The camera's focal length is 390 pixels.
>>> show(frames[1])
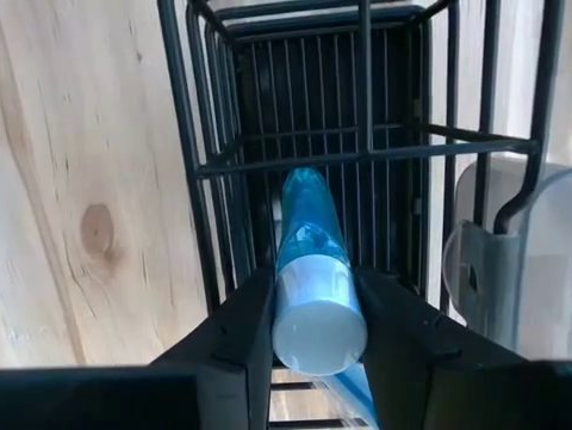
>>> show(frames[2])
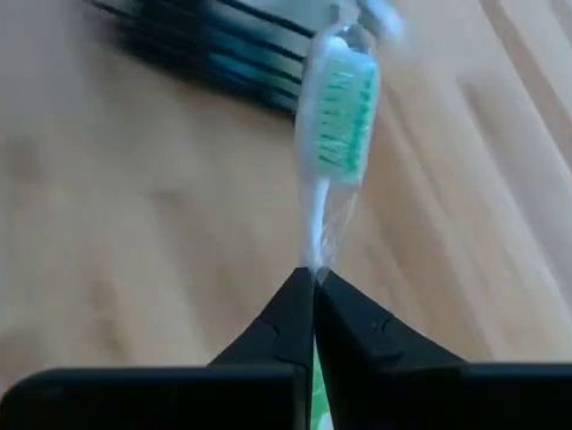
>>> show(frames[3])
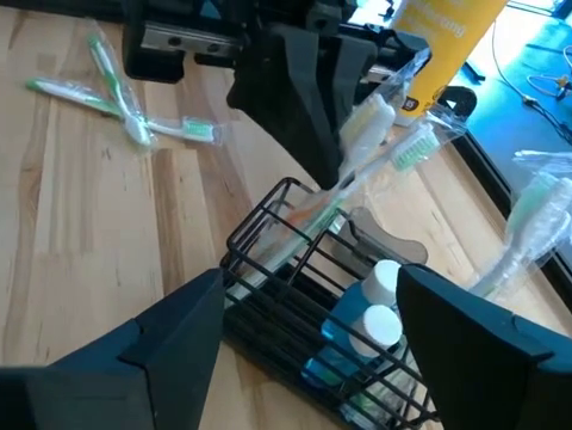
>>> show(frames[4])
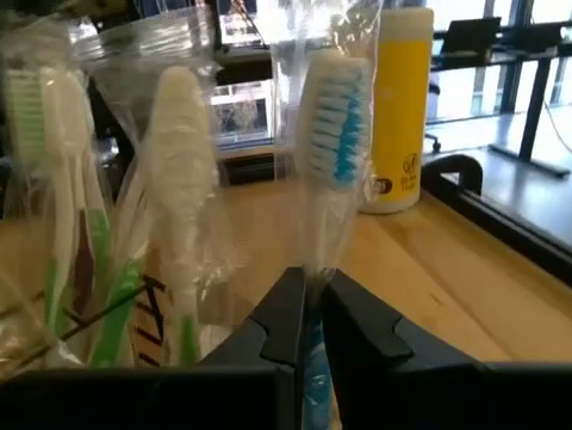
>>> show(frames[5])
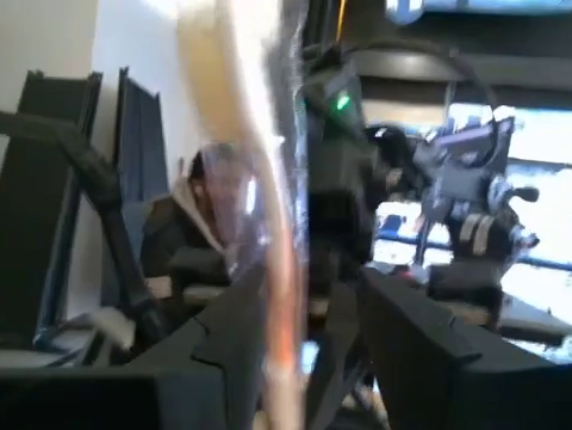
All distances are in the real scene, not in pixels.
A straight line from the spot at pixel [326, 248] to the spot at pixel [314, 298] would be 0.028 metres long.
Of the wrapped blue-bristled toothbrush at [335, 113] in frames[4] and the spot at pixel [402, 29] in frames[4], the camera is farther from the spot at pixel [402, 29] in frames[4].
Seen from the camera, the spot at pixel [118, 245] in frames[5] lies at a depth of 0.753 metres.
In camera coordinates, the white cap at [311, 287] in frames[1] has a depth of 0.081 metres.
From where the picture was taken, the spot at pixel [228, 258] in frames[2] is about 0.241 metres away.
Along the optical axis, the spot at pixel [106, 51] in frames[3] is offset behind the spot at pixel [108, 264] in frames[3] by 0.147 metres.
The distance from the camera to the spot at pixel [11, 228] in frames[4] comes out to 0.464 metres.
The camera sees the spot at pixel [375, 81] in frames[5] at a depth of 3.287 metres.
